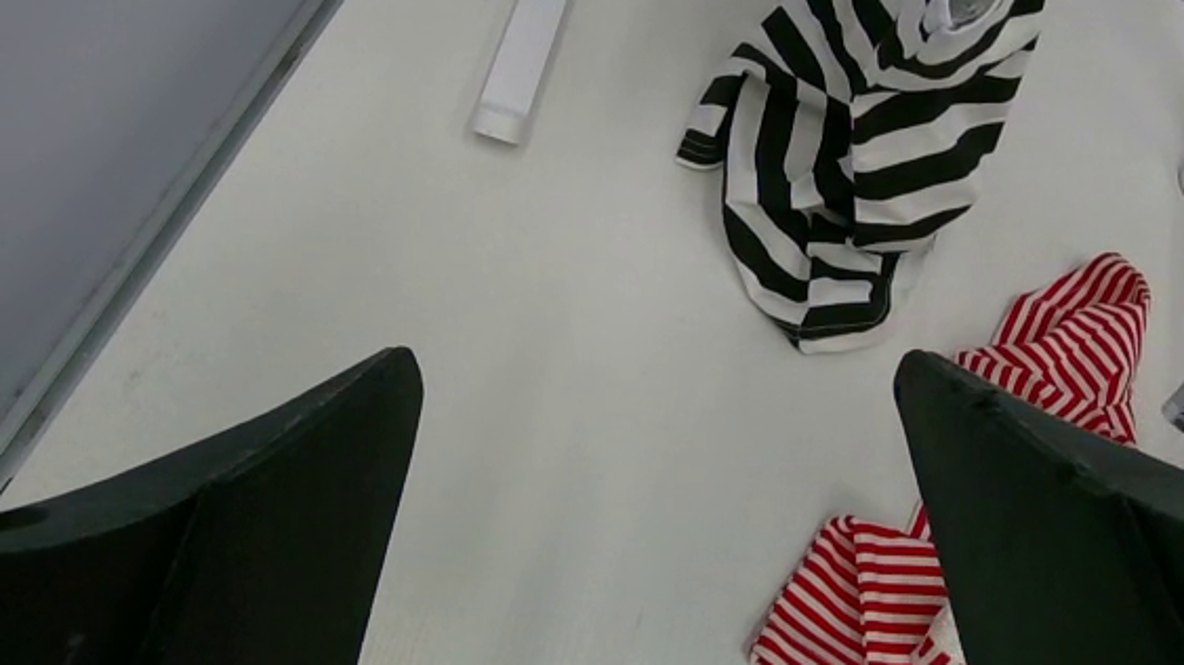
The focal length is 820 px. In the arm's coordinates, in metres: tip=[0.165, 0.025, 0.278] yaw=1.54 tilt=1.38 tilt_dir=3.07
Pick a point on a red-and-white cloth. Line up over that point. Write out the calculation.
Red-and-white cloth: pixel (856, 636)
Going straight down, the gripper lands at: (545, 588)
Error right in the picture ≈ 0.152 m
Error up in the picture ≈ -0.018 m
Picture right, in the arm's axes = (cos(yaw), sin(yaw)) = (cos(1.54), sin(1.54)) = (0.031, 1.000)
Picture up, in the arm's axes = (-sin(yaw), cos(yaw)) = (-1.000, 0.031)
Move = error right × picture right + error up × picture up = 0.152 × (0.031, 1.000) + (-0.018) × (-1.000, 0.031) = (0.023, 0.151) m
Target = tip + move = (0.165, 0.025) + (0.023, 0.151) = (0.188, 0.176) m
Distance to move = √(0.023² + 0.151²) = 0.153 m
Lined up already (within 0.02 m)? 0.153 ≥ 0.02, so no
